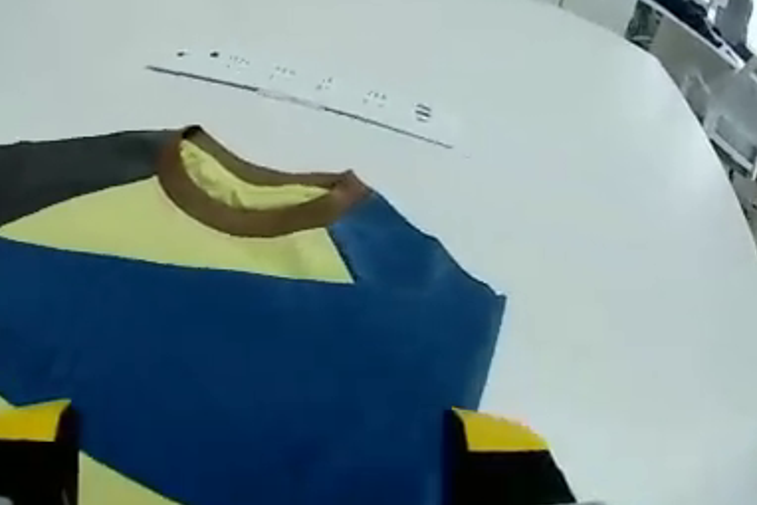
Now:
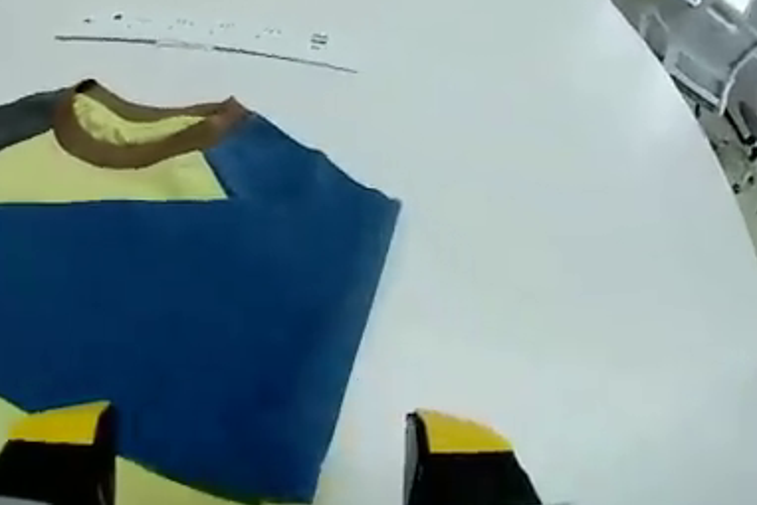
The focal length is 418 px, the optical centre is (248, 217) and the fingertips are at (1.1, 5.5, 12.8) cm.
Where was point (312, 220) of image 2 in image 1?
[431, 313]
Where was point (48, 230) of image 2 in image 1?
[159, 294]
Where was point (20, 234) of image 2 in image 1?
[129, 294]
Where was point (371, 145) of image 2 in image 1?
[465, 221]
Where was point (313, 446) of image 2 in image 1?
out of view
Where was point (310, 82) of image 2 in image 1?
[411, 154]
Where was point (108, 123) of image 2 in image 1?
[221, 181]
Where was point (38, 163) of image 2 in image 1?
[143, 214]
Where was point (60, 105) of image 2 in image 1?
[165, 150]
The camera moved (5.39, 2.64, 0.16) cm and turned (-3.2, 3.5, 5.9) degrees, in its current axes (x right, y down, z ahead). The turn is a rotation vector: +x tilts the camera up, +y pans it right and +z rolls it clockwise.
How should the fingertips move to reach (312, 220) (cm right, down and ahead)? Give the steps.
Match in image 1: (431, 313)
Lens distortion: too large to triangulate
Depth by eye ≈ 20.1 cm
Right of the camera = (x − centre x) × depth ÷ focal length = (312 − 248) × 20.1 ÷ 418 = 3.1 cm
Down from the camera = (y − centre y) × depth ÷ focal length = (220 − 217) × 20.1 ÷ 418 = 0.1 cm
From the fingertips = (right, down, depth) − fingertips = (3.1, 0.1, 20.1) − (1.1, 5.5, 12.8) = (2.0, -5.4, 7.3) cm
Between the fingers? no
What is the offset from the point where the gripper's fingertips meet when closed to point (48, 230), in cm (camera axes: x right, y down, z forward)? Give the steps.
Match in image 1: (159, 294)
Lens distortion: too large to triangulate
Depth by eye ≈ 20.4 cm
Right of the camera ≈ -10.6 cm
Down from the camera ≈ 0.7 cm
From the fingertips = (right, down, depth) − fingertips = (-10.6, 0.7, 20.4) − (1.1, 5.5, 12.8) = (-11.7, -4.8, 7.6) cm
Between the fingers? no
